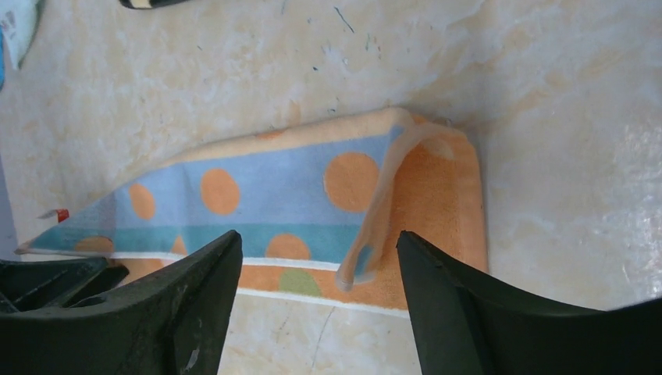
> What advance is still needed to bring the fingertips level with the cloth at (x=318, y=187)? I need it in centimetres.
8.3 cm.
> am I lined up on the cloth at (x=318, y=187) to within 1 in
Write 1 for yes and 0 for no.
0
